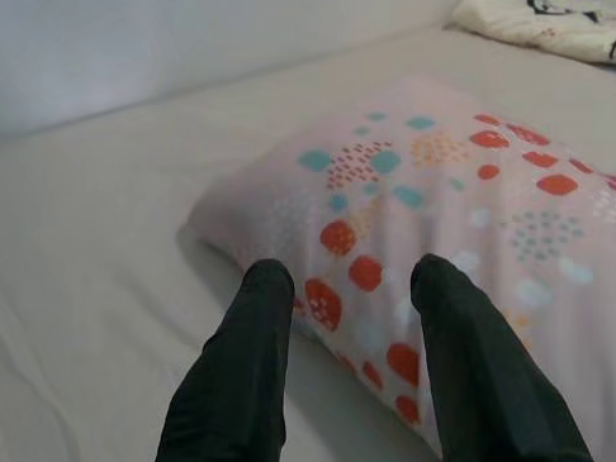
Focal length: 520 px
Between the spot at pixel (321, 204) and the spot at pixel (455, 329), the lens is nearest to the spot at pixel (455, 329).
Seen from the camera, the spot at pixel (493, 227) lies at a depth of 0.41 m.
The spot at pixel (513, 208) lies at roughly 0.43 m from the camera.
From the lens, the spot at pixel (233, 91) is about 0.91 m away.
